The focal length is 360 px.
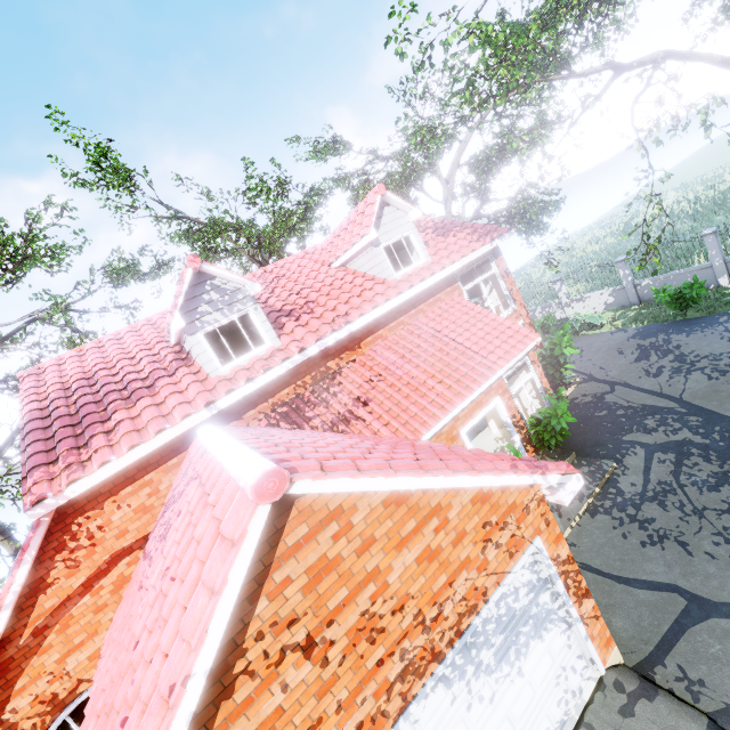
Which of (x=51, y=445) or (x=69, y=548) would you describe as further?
(x=51, y=445)

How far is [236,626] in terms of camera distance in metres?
3.16

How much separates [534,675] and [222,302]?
914 centimetres

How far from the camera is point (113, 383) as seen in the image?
9.39 metres

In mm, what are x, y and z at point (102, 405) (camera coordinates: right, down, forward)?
(-6325, 974, 8781)

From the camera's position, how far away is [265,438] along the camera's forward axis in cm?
598

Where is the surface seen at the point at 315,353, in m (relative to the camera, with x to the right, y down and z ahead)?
(-1.28, -0.31, 9.45)

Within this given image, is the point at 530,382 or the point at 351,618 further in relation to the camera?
the point at 530,382

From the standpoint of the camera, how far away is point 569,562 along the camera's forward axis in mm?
5297

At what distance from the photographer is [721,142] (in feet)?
225

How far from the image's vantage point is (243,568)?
9.68ft

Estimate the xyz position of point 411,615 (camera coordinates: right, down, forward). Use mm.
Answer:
(504, 2732, 3982)

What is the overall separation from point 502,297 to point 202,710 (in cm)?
1495

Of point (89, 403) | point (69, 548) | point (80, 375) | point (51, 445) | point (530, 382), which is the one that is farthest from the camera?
point (530, 382)

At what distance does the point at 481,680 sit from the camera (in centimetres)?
450

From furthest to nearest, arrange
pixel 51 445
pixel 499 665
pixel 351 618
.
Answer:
pixel 51 445 > pixel 499 665 > pixel 351 618

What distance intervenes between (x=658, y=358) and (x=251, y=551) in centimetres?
1515

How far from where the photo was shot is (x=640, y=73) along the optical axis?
802cm

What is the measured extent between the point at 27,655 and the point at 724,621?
12.0 meters

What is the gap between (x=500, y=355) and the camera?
10469 mm

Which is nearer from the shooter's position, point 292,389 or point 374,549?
point 374,549

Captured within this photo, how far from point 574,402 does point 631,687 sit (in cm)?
929

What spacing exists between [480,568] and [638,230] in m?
35.7
